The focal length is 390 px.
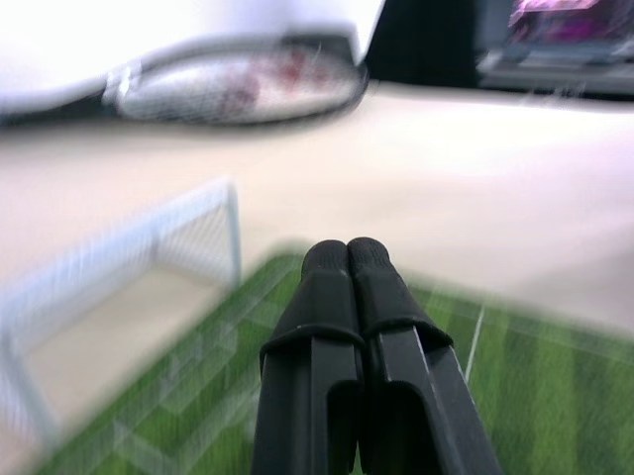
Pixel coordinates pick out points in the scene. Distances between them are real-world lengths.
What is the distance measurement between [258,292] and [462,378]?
0.164 meters

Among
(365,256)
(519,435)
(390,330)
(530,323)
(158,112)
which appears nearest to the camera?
(390,330)

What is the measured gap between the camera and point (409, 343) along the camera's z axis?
6.3 cm

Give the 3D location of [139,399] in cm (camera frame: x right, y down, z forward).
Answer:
(-7.2, 6.5, 15.7)

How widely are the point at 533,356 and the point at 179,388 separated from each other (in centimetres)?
15.5

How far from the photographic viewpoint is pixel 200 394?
158 millimetres

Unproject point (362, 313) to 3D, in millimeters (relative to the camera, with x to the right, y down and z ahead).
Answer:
(8, 13, 70)

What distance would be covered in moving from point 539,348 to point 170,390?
0.537 feet

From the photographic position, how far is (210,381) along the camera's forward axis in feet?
0.537

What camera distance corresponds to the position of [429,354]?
0.213 feet

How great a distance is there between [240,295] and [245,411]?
7.5 cm

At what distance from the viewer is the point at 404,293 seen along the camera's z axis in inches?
2.90

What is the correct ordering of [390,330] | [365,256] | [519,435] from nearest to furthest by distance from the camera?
[390,330]
[365,256]
[519,435]

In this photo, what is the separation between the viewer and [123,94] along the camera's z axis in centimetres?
57.7

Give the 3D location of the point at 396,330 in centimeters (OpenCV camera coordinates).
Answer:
(1.3, 1.5, 6.6)

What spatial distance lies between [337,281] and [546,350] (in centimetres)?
14.9

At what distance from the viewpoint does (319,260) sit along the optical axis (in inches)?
3.35

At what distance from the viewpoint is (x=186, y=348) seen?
18.3 cm

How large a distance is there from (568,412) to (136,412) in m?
0.168

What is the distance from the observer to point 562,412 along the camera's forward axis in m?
0.150

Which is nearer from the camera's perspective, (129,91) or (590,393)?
(590,393)

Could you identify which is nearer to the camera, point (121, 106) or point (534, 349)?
point (534, 349)

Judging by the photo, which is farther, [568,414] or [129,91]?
[129,91]
